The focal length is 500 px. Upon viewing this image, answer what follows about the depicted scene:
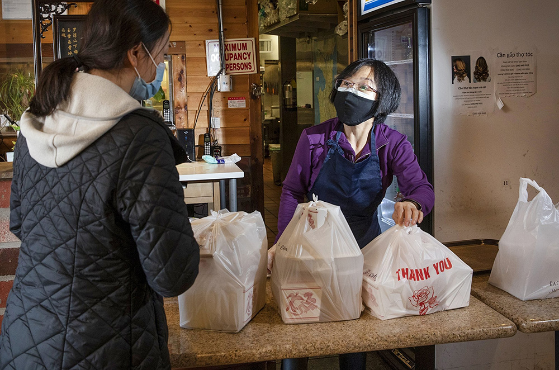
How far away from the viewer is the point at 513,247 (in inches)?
65.3

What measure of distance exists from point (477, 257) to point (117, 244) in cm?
155

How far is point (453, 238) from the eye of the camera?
260 centimetres

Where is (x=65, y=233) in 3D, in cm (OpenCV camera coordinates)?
(-45, 10, 106)

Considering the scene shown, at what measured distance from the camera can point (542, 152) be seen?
260 centimetres

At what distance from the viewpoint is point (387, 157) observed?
2.16 m

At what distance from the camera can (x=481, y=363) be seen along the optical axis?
2.45 metres

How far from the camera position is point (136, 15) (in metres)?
1.12

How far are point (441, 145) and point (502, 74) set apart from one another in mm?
472

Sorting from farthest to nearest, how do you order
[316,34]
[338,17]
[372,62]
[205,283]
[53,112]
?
[316,34], [338,17], [372,62], [205,283], [53,112]

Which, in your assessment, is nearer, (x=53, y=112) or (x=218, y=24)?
(x=53, y=112)

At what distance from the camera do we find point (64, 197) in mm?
1056

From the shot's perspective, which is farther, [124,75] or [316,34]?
[316,34]

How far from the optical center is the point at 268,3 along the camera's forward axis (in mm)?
6789

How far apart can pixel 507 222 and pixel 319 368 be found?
138 cm

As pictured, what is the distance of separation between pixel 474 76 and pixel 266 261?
162 centimetres

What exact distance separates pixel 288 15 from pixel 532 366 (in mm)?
4690

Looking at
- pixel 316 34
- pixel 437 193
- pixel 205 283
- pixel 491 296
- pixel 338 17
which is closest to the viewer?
pixel 205 283

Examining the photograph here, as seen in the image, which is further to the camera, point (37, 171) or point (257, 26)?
point (257, 26)

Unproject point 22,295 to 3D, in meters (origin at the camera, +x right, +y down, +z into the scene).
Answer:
(-0.57, 0.24, 1.11)

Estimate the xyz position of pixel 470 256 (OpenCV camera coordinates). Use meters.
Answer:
(0.80, 0.30, 2.10)

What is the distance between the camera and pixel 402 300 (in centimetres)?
148

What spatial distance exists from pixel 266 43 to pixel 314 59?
13.8 feet
